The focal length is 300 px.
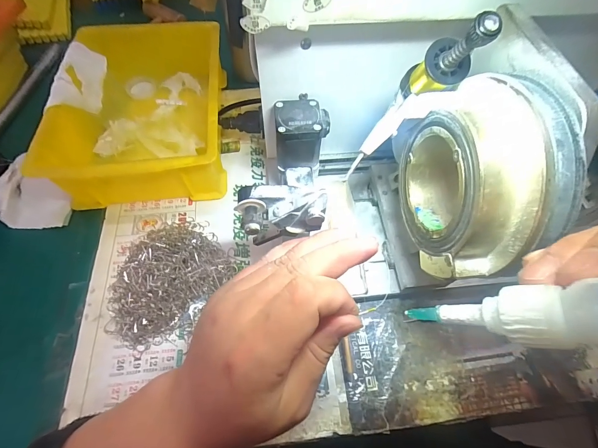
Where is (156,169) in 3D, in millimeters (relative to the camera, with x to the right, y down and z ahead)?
(-134, -51, 281)

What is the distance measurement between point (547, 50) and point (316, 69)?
167mm

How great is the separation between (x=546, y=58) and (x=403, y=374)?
9.86 inches

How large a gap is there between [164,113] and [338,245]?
0.335 m

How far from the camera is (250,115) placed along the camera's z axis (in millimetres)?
350

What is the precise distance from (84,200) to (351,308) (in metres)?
0.318

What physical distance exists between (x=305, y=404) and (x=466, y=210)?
134mm

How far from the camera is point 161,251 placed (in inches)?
12.22

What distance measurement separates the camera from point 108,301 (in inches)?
11.60

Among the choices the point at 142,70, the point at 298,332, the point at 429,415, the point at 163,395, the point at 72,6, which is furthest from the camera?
the point at 72,6

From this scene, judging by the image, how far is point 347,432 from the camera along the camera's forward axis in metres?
0.249

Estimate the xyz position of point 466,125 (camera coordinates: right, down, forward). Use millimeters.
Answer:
(86, -51, 154)

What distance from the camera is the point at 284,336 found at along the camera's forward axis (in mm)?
140

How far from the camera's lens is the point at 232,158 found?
0.383m

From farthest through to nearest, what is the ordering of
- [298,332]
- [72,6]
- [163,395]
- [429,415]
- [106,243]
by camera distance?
[72,6] > [106,243] > [429,415] > [163,395] > [298,332]

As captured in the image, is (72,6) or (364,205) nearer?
(364,205)

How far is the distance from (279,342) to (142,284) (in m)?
0.211

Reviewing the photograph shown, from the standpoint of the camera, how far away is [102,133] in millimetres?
367

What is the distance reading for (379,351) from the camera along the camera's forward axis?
0.278 metres

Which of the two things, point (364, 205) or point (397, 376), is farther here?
point (364, 205)

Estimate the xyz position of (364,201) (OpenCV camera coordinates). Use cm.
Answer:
(7.2, -2.4, 33.2)

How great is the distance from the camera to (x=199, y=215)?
345 millimetres

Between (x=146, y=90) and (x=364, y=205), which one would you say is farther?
(x=146, y=90)
